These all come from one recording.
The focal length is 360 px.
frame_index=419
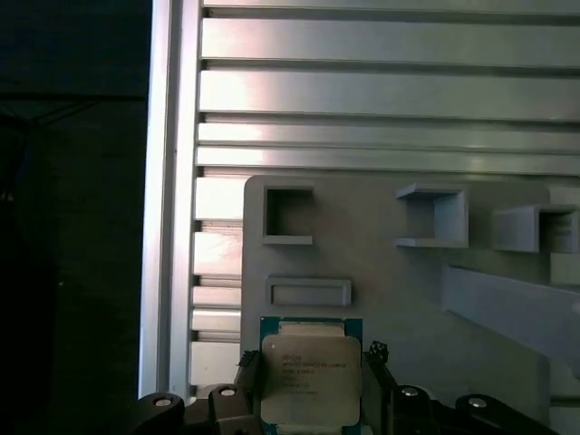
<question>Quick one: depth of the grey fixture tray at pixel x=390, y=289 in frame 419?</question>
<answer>0.253 metres.</answer>
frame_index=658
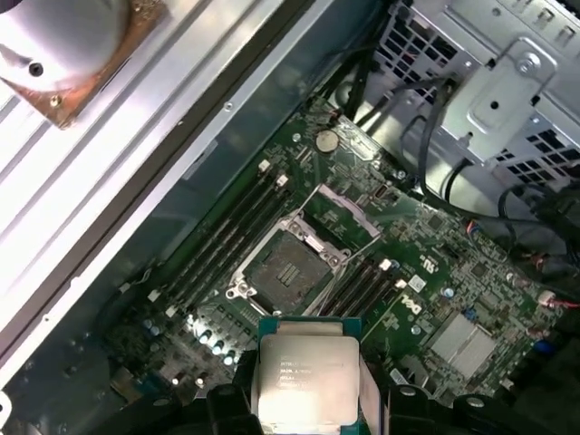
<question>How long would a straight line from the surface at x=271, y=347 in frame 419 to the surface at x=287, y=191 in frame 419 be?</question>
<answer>0.106 metres.</answer>
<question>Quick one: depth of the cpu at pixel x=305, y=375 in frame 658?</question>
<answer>0.151 metres.</answer>
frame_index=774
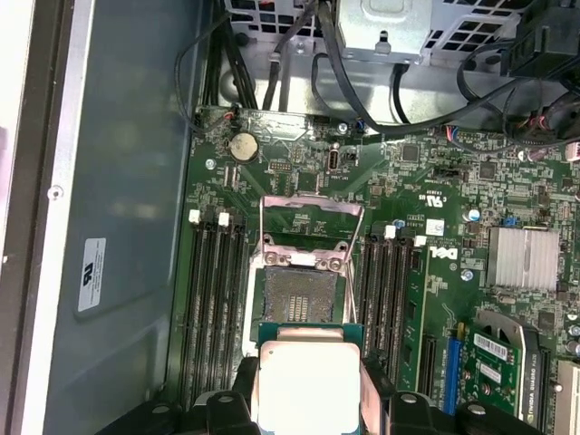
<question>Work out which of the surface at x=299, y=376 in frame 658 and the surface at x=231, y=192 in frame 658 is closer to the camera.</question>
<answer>The surface at x=299, y=376 in frame 658.</answer>
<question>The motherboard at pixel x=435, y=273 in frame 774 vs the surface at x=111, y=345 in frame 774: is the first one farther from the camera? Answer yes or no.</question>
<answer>Yes.</answer>
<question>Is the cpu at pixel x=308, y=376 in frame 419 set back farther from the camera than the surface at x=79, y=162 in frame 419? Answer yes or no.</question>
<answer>No.</answer>
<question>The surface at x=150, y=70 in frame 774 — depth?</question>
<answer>0.189 metres.</answer>
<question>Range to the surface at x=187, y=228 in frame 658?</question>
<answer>0.320 metres.</answer>
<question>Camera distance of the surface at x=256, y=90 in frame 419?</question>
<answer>0.265 metres.</answer>
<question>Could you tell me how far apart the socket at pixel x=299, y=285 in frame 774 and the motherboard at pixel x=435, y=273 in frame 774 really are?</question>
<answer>0.100 metres.</answer>
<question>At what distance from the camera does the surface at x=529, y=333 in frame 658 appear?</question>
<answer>0.323 metres.</answer>
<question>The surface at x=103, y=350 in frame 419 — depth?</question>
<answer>1.084 metres.</answer>
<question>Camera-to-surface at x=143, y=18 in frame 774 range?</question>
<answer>0.173 metres.</answer>
